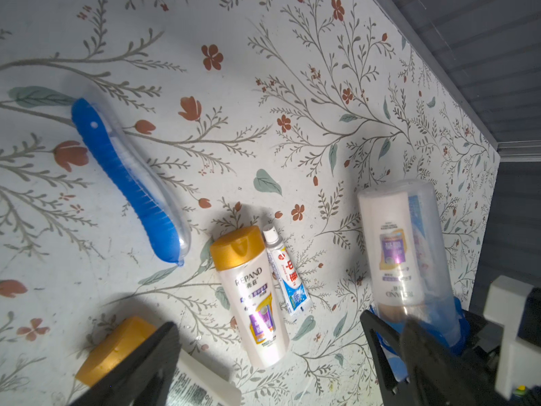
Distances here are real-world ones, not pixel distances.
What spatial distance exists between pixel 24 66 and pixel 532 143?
2.829 ft

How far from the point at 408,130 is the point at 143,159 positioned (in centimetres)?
32.9

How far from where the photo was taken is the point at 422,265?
18.6 cm

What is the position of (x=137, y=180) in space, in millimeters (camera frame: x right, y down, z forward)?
(-81, -13, 145)

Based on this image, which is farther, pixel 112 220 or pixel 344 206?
pixel 344 206

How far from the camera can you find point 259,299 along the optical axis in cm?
18.7

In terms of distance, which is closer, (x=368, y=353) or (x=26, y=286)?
(x=26, y=286)

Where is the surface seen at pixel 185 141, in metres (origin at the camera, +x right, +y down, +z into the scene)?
(-0.061, -0.042, 0.169)

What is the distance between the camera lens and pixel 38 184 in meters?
0.135

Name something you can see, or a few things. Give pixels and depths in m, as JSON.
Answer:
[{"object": "capped bottle", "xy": [390, 246], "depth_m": 0.189}, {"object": "glossy white bottle", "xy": [251, 295], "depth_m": 0.183}, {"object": "curved blue toothbrush", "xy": [128, 179], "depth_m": 0.143}, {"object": "slim toothpaste tube", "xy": [288, 277], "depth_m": 0.212}]

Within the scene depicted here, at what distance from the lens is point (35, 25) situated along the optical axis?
0.127 m

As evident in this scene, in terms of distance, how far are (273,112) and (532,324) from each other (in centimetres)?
23.3

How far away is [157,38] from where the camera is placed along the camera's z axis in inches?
6.03

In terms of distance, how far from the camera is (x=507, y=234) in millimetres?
541

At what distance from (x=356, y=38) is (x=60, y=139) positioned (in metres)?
0.271

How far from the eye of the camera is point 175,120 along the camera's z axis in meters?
0.164

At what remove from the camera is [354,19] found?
9.26 inches

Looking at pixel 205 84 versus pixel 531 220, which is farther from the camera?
pixel 531 220
